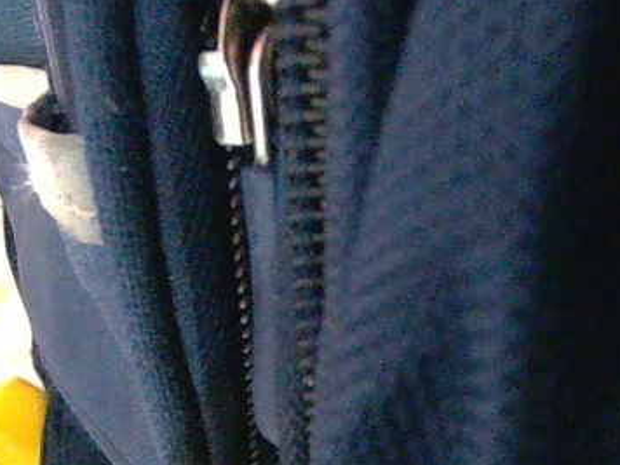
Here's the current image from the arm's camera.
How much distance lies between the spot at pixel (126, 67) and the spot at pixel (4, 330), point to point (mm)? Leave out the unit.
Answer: 714
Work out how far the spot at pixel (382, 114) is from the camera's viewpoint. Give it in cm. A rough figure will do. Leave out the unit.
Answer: 5
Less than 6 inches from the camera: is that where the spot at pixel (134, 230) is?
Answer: Yes.
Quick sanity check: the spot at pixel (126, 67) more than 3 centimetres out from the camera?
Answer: Yes.
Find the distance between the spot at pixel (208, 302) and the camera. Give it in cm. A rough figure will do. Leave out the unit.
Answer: 7
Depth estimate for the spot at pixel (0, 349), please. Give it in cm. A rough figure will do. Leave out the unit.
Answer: 70
